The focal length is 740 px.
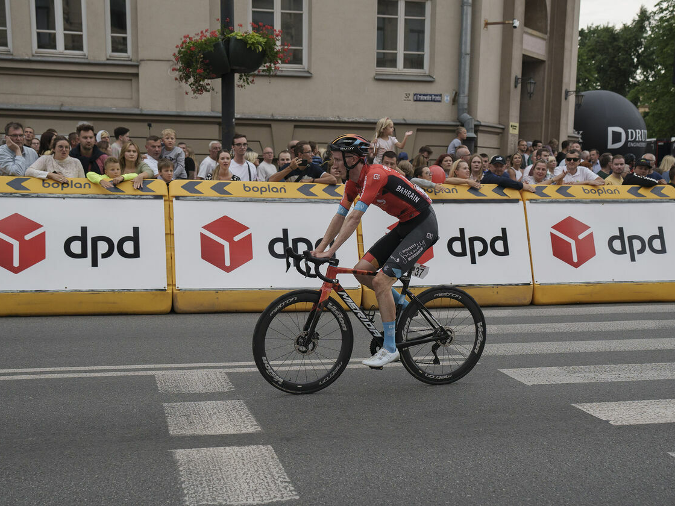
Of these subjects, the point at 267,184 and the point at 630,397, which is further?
the point at 267,184

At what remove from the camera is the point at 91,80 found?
1796 centimetres

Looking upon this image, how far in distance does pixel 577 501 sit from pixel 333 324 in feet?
7.38

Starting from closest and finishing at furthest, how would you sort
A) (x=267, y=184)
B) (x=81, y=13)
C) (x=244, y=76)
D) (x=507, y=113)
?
(x=267, y=184)
(x=244, y=76)
(x=81, y=13)
(x=507, y=113)

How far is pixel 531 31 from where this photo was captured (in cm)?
2449

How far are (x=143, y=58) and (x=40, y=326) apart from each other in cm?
1178

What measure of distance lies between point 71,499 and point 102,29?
54.0 ft

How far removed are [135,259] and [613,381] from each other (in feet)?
18.0

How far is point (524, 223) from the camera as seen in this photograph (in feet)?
33.0

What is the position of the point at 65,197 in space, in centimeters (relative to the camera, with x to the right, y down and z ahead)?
(-325, -66, 881)

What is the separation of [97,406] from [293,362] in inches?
56.1

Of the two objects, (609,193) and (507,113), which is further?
(507,113)

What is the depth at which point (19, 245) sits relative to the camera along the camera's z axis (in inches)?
334

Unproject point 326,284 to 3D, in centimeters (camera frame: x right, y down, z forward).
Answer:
(-8, 24, 555)

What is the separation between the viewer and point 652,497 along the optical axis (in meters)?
3.78

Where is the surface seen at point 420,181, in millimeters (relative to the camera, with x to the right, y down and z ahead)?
(1066, -913, 9492)

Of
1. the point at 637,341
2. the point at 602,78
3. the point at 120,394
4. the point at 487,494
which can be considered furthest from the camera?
the point at 602,78

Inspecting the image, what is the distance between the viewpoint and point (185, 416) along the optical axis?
491 centimetres

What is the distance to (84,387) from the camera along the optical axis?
5.55 meters

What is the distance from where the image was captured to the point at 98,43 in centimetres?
1794

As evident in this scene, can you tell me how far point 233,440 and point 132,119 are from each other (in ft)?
49.3

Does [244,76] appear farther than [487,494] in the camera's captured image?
Yes

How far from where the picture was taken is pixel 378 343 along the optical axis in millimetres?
5781
